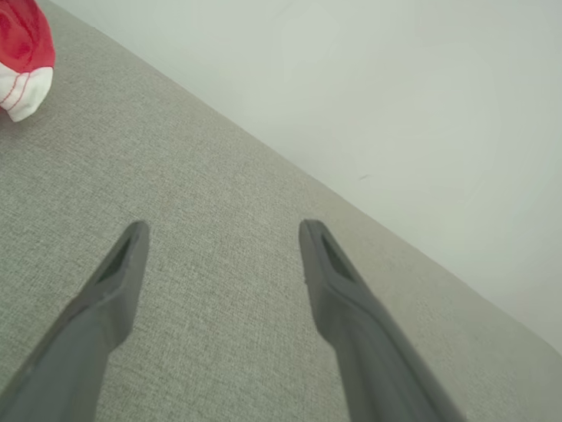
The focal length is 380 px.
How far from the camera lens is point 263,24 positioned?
541mm

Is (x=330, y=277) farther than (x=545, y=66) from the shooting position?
No

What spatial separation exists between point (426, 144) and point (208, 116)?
38.7cm

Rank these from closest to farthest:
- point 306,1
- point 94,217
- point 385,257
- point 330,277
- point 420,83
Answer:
point 330,277 → point 94,217 → point 385,257 → point 306,1 → point 420,83

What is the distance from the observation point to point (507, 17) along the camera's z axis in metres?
0.55

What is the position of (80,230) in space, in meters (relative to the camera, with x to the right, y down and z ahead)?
(-0.111, 0.011, 0.191)

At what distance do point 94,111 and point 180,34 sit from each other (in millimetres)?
327

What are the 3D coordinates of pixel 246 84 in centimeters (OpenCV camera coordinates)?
(-5.5, -19.5, 58.3)

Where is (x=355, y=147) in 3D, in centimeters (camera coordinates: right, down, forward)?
(11.8, -10.3, 64.3)

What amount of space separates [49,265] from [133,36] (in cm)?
48.0

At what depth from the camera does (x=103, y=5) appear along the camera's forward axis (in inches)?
20.13

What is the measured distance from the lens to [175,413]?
0.17 m

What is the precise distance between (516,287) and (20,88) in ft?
2.93

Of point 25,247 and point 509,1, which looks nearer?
point 25,247

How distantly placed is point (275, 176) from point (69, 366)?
34.6cm

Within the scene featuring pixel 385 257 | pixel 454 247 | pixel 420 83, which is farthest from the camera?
pixel 454 247

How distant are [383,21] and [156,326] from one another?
52.6cm

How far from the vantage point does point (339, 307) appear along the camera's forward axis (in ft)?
0.27

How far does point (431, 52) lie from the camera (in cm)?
57.0

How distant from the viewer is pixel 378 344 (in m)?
0.07

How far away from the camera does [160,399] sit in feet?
0.54

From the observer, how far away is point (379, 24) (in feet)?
1.80

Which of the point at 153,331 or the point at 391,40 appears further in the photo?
the point at 391,40
